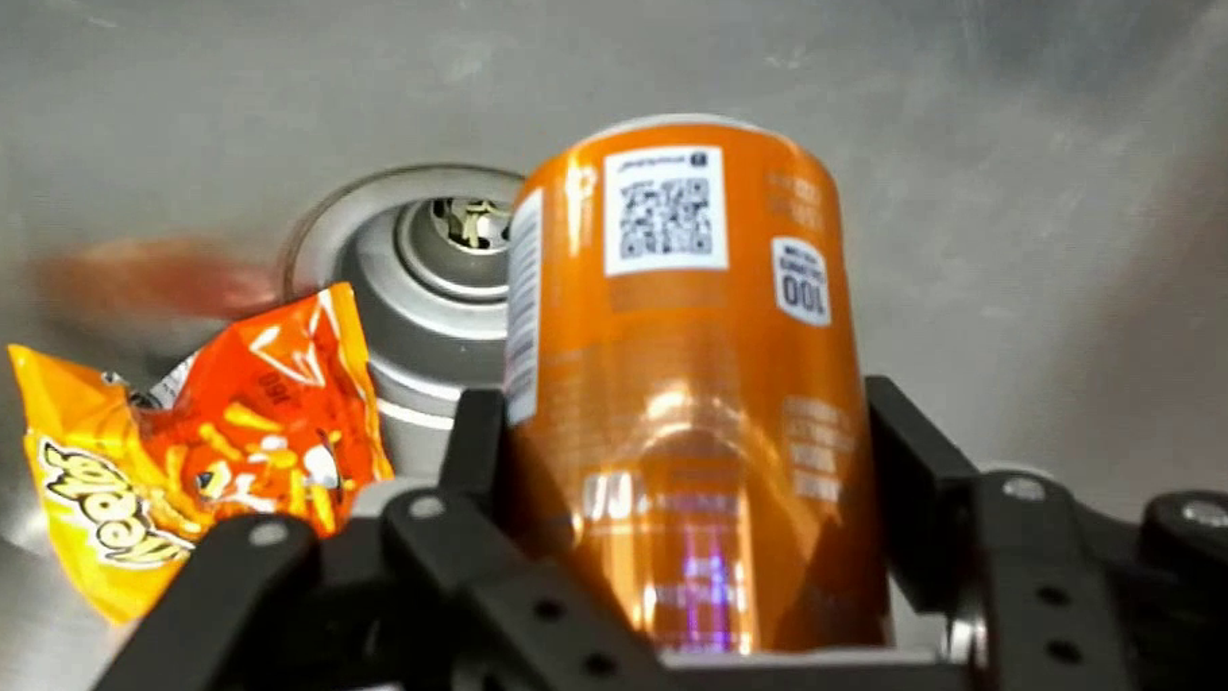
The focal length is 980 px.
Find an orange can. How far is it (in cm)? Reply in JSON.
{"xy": [682, 362], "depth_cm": 13.4}
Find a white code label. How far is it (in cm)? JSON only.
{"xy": [802, 274], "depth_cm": 14.4}
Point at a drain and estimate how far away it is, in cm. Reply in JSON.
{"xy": [401, 236], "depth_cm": 34.6}
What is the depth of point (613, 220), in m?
0.147
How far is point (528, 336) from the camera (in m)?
0.152
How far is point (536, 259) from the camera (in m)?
0.156
